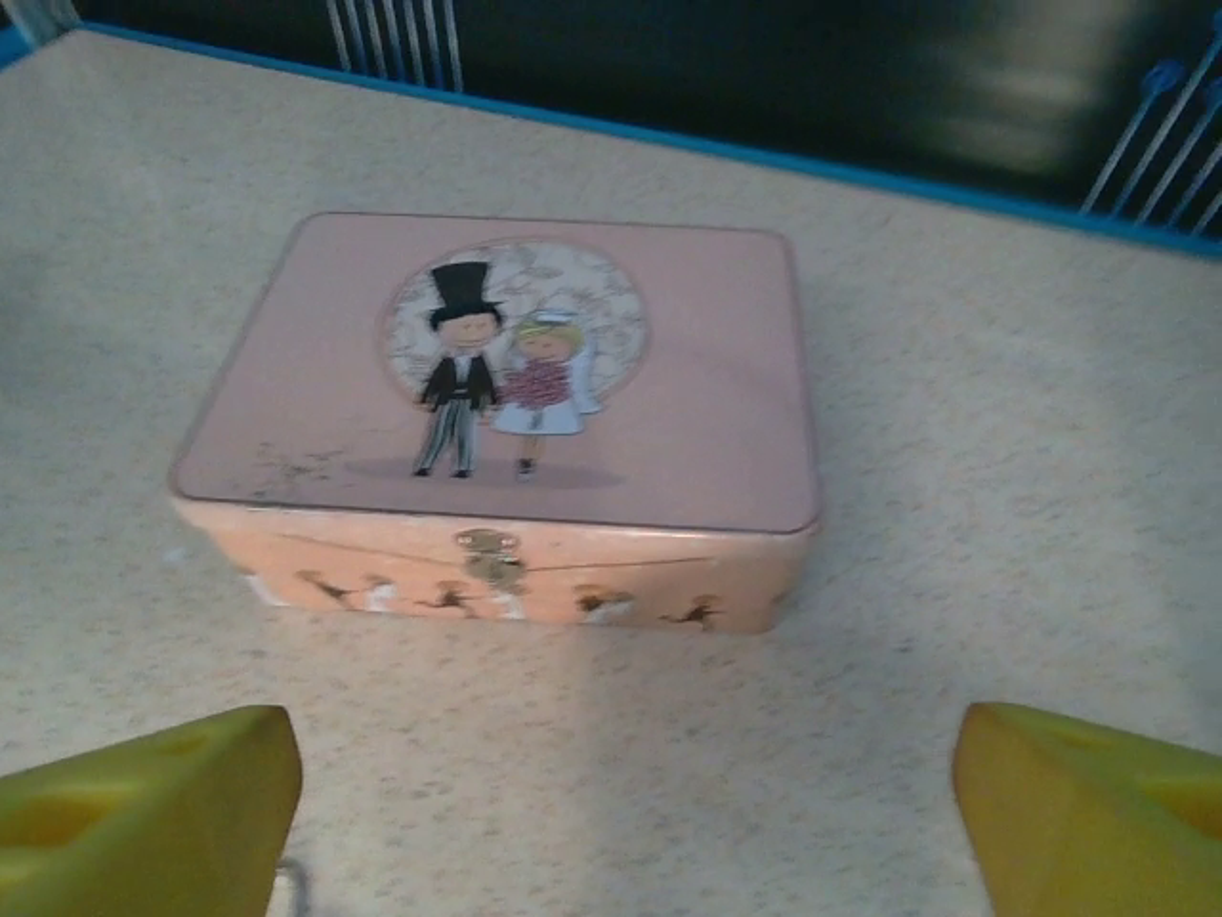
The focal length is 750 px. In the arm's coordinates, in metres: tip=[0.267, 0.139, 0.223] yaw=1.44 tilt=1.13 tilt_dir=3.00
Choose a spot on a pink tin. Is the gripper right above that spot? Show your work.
Pink tin: at (506, 383)
Spot straight below the gripper: below the image
Error right in the image ~ -0.043 m
Error up in the image ~ 0.186 m
Image right, in the arm's axes = (cos(yaw), sin(yaw)) = (cos(1.44), sin(1.44)) = (0.130, 0.991)
Image up, in the arm's axes = (-sin(yaw), cos(yaw)) = (-0.991, 0.130)
Move = error right * image right + error up * image up = -0.043 * (0.130, 0.991) + 0.186 * (-0.991, 0.130) = (-0.190, -0.018) m
New position = tip + move = (0.267, 0.139) + (-0.190, -0.018) = (0.077, 0.121) m
Length of the move = sqrt((-0.190)**2 + (-0.018)**2) = 0.191 m
Lined up (within 0.02 m)? 0.191 >= 0.02, so no
